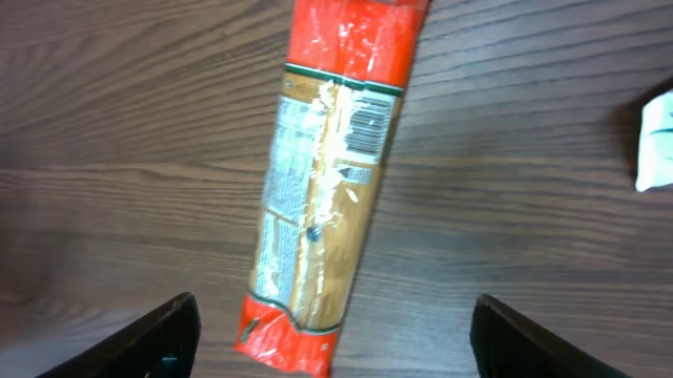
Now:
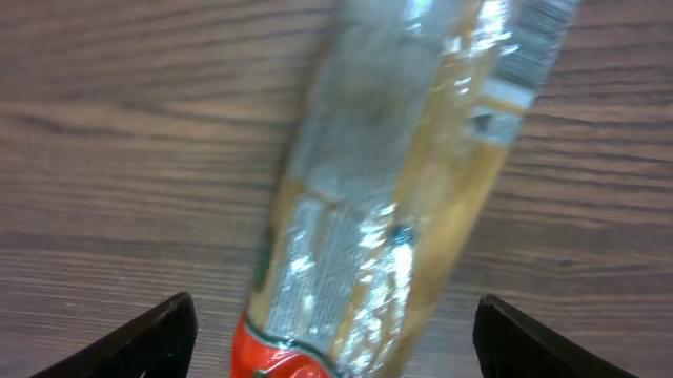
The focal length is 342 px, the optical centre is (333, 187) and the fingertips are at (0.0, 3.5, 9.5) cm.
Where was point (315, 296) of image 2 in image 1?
[280, 270]
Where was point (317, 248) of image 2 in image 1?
[276, 241]
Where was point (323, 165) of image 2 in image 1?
[272, 195]
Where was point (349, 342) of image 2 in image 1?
[297, 299]
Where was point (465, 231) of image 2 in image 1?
[353, 233]
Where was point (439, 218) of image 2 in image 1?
[330, 225]
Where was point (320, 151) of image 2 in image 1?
[271, 188]
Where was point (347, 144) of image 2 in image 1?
[281, 184]
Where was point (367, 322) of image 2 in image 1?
[304, 286]
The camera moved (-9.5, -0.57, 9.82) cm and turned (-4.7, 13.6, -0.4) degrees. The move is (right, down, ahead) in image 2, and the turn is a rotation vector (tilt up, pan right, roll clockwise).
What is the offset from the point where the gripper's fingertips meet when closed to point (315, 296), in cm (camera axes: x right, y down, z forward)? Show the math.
In image 1: (280, 270)
Lens distortion: small
Corrected for the turn = (280, 270) rotated by (4.7, -13.6, 0.4) degrees = (193, 245)
Disparity in x = 193 - 315 = -122 px
Pixels from centre = 193 - 333 = -140 px
Depth = (focal length * move right - pixels from centre * move ahead) / disparity = (342 * (-9.5) - (-140) * 9.82) / (-122) = (-3249 - (-1374.8)) / (-122) = -1874.2 / (-122) = 15.4 cm
Right of the camera = (x - centre x) * depth / focal length = (315 - 333) * 15.4 / 342 = -0.8 cm
Down from the camera = (y - centre y) * depth / focal length = (296 - 187) * 15.4 / 342 = 4.9 cm
Offset = (right, down, depth) - fingertips = (-0.8, 4.9, 15.4) - (0.0, 3.5, 9.5) = (-0.8, 1.4, 5.9) cm
Is that point where the fingertips would close? no
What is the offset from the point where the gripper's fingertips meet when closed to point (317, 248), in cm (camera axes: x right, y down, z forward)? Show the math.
In image 1: (276, 241)
Lens distortion: small
Corrected for the turn = (276, 241) rotated by (4.7, -13.6, 0.4) degrees = (188, 215)
Disparity in x = 188 - 317 = -129 px
Pixels from centre = 188 - 333 = -145 px
Depth = (focal length * move right - pixels from centre * move ahead) / disparity = (342 * (-9.5) - (-145) * 9.82) / (-129) = (-3249 - (-1423.9)) / (-129) = -1825.1 / (-129) = 14.1 cm
Right of the camera = (x - centre x) * depth / focal length = (317 - 333) * 14.1 / 342 = -0.7 cm
Down from the camera = (y - centre y) * depth / focal length = (248 - 187) * 14.1 / 342 = 2.5 cm
Offset = (right, down, depth) - fingertips = (-0.7, 2.5, 14.1) - (0.0, 3.5, 9.5) = (-0.7, -1.0, 4.6) cm
Is that point where the fingertips would close? no
